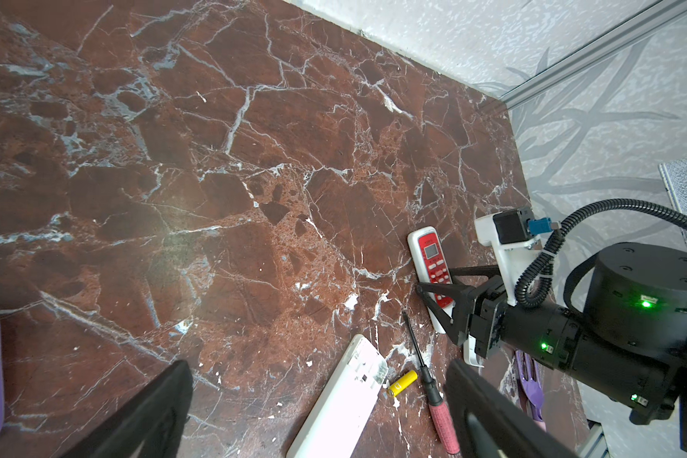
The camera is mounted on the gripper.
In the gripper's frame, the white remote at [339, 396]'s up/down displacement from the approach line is 16.0 centimetres down.
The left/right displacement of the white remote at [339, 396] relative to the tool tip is 2.2 centimetres right.
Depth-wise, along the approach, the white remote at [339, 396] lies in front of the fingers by 9.3 centimetres.
